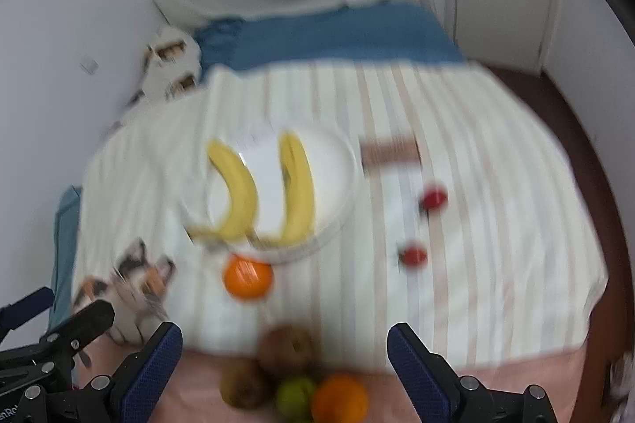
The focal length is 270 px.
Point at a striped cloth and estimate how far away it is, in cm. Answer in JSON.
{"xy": [512, 281], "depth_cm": 20.5}
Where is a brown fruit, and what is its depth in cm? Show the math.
Pixel: (286, 353)
Endpoints: (257, 358), (315, 343)
Size in the image = √((315 - 257)² + (358 - 343)²) = 60 px
Actual size ≈ 6.5 cm
Distance = focal length · actual size / size in the image = 270 · 6.5 / 60 = 29.2 cm
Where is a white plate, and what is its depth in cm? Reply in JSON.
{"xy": [335, 168], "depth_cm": 32.2}
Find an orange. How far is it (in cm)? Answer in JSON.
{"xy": [340, 401], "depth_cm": 22.8}
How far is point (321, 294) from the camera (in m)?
0.297
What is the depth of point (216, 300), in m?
0.329
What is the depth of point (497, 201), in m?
0.226
